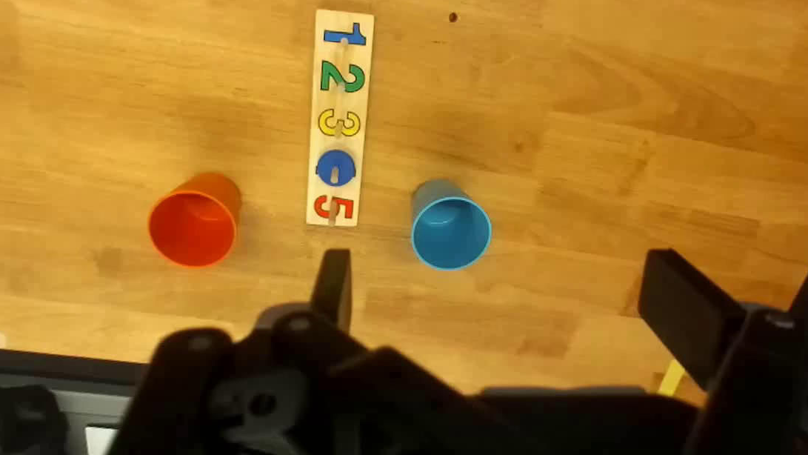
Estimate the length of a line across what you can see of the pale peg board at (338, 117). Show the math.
Real size ≈ 5.7 cm
Opposite edges: (310, 116), (367, 120)
Apparent size = √((367 - 310)² + (120 - 116)²) = 57 px
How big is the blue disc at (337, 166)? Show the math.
Real size ≈ 3.9 cm
Opposite edges: (323, 181), (349, 154)
Apparent size = √((349 - 323)² + (181 - 154)²) = 37 px
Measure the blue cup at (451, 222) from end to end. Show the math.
Real size ≈ 9.1 cm
Opposite edges: (451, 181), (451, 270)
Apparent size = 270 - 181 = 89 px
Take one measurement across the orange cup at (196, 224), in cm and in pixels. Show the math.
Real size ≈ 9.2 cm
Opposite edges: (159, 251), (240, 195)
Apparent size = √((240 - 159)² + (251 - 195)²) = 98 px
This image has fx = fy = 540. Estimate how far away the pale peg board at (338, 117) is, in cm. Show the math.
Depth = focal length × real size / apparent size = 540 × 5.7 / 57 = 54.0 cm
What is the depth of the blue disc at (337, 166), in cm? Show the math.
Depth = focal length × real size / apparent size = 540 × 3.9 / 37 = 56.9 cm
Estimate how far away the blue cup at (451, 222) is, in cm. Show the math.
Depth = focal length × real size / apparent size = 540 × 9.1 / 89 = 55.2 cm
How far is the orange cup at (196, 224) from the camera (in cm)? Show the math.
Depth = focal length × real size / apparent size = 540 × 9.2 / 98 = 50.7 cm
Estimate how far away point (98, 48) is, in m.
0.507
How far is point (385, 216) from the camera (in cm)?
59.4
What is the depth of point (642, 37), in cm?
54.3
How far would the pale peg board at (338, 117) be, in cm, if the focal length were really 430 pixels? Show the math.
Depth = focal length × real size / apparent size = 430 × 5.7 / 57 = 43.0 cm
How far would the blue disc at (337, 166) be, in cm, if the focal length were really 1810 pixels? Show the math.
Depth = focal length × real size / apparent size = 1810 × 3.9 / 37 = 190.8 cm
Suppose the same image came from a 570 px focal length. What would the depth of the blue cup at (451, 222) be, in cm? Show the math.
Depth = focal length × real size / apparent size = 570 × 9.1 / 89 = 58.3 cm
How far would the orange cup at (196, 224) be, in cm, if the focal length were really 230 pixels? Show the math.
Depth = focal length × real size / apparent size = 230 × 9.2 / 98 = 21.6 cm
